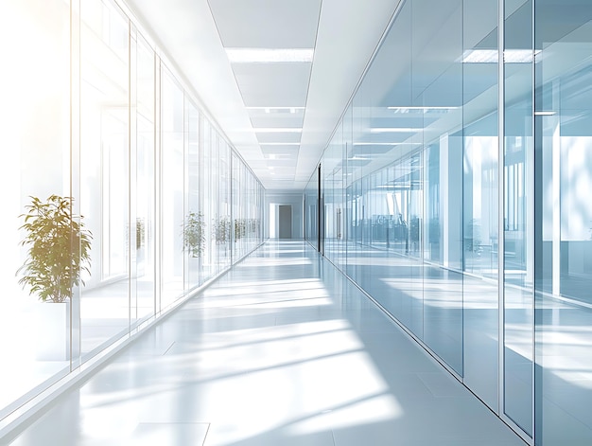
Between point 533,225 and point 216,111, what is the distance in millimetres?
10397

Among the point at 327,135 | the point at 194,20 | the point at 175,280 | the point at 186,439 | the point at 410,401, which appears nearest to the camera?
the point at 186,439

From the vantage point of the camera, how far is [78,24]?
4973 mm

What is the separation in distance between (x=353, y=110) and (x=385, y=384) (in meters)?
7.69

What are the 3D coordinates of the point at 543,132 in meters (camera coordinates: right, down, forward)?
(1.32, -0.48, 2.80)

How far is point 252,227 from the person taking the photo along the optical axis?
85.4 feet

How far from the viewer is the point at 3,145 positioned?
5.35 m

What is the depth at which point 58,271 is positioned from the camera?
466cm

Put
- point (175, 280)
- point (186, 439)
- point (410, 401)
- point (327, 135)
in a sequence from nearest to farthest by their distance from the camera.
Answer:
point (186, 439) → point (410, 401) → point (175, 280) → point (327, 135)

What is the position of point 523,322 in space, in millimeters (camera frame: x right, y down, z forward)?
(1371, 599, 3164)

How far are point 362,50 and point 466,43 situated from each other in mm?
4480

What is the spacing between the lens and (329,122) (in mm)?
13852

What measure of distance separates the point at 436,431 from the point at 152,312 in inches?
201

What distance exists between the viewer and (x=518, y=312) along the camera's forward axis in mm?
3262

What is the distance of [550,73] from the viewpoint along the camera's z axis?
8.86 feet

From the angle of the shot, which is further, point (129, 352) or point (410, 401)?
point (129, 352)

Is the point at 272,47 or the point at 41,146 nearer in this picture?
the point at 41,146

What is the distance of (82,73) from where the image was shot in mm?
9211

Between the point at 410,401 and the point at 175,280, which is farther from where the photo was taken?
the point at 175,280

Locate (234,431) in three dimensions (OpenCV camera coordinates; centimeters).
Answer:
(-39, 130, 327)

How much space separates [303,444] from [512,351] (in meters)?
1.44

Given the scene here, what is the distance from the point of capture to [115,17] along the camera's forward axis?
6293 mm

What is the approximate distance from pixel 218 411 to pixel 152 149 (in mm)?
5087
